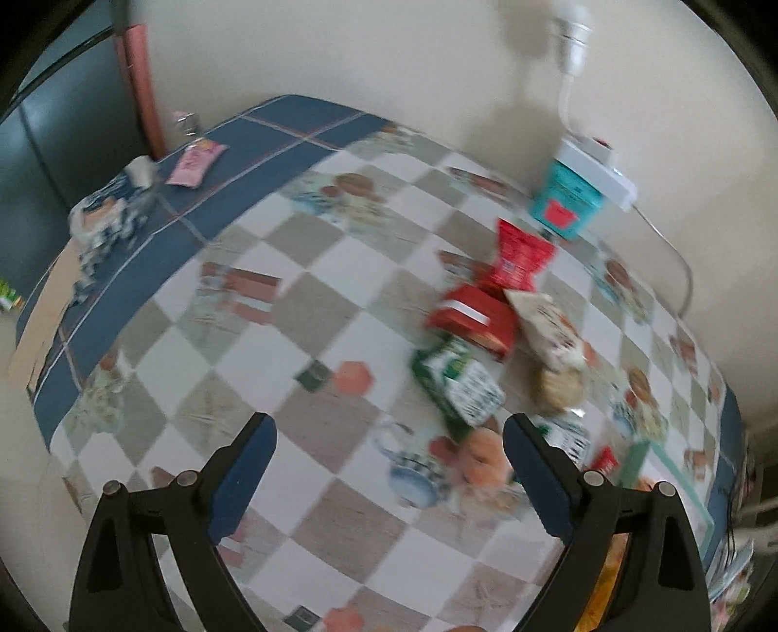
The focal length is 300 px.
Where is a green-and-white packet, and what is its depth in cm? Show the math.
Pixel: (457, 384)
Edge pixels: (432, 345), (485, 422)
Size in pixels = √((485 - 432)² + (422 - 345)²) = 93 px
Real size ≈ 7.2 cm
Distance = focal length × real size / size in pixels = 300 × 7.2 / 93 = 23.2 cm
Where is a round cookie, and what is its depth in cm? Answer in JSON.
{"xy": [556, 386], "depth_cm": 22.9}
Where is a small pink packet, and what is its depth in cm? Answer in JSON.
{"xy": [195, 159], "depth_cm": 28.8}
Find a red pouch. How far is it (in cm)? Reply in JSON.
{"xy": [521, 252], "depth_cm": 24.9}
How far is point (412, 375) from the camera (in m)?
0.240
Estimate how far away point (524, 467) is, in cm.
8.9
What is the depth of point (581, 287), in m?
0.315
